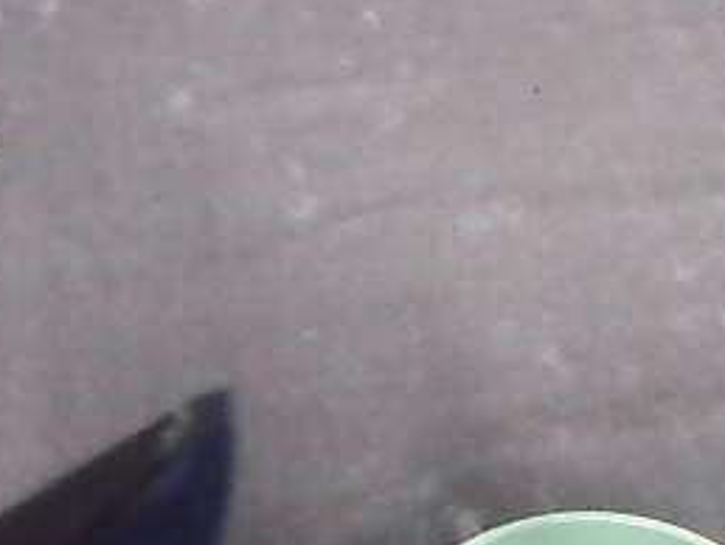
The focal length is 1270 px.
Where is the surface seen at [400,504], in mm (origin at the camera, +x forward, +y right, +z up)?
(457, 14, -81)

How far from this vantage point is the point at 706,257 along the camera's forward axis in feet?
1.756

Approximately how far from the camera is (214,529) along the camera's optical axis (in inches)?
5.12

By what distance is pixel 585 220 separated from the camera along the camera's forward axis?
1.789ft

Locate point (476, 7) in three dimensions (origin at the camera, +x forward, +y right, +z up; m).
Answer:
(0.634, 0.056, 0.134)

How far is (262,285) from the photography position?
1.694ft

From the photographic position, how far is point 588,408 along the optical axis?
0.484 metres

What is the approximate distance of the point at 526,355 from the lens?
0.500m

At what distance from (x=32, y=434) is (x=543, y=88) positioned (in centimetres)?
27.4

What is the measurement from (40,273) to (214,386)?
8.5 cm

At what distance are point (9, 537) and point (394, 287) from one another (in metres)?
0.415

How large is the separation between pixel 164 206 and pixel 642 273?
19.9 cm

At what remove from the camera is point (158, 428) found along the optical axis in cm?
12.5

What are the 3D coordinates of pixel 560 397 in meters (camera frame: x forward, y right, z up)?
(0.487, 0.075, -0.048)

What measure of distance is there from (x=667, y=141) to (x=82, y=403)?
0.278 m

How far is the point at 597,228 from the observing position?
543mm

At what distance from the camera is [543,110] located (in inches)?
23.15

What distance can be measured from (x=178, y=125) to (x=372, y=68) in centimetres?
9.4
